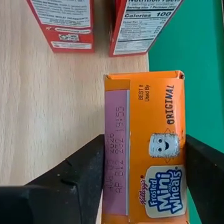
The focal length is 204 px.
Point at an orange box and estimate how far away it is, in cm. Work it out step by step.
Pixel: (145, 143)
Edges: (104, 147), (185, 147)
Size in pixels = 185 − 104 = 81 px
Real size ≈ 3.7 cm
Distance = focal length × real size / size in pixels = 204 × 3.7 / 81 = 9.3 cm
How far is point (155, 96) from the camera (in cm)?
9.2
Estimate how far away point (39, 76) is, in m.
0.210
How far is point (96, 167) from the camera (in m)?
0.079
